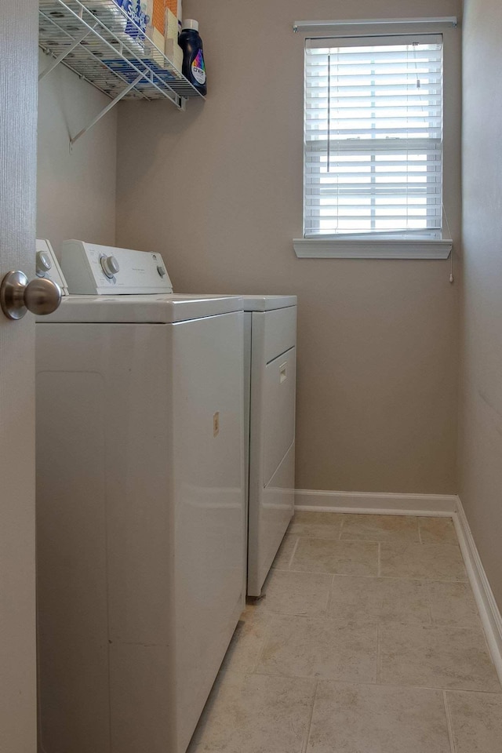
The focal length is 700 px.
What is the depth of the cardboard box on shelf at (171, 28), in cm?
253.7
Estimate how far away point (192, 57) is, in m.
2.699
